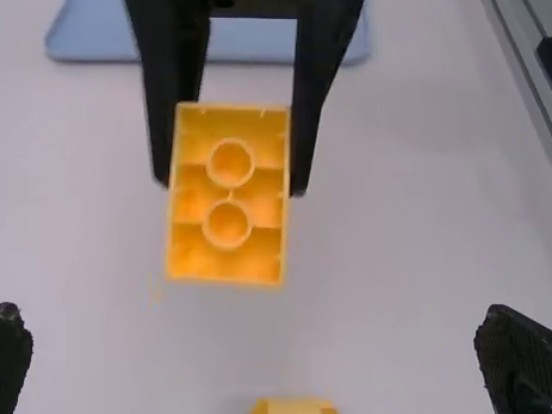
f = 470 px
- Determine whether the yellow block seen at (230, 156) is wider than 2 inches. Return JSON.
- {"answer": false}
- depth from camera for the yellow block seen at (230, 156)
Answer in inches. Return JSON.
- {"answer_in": 5.1}
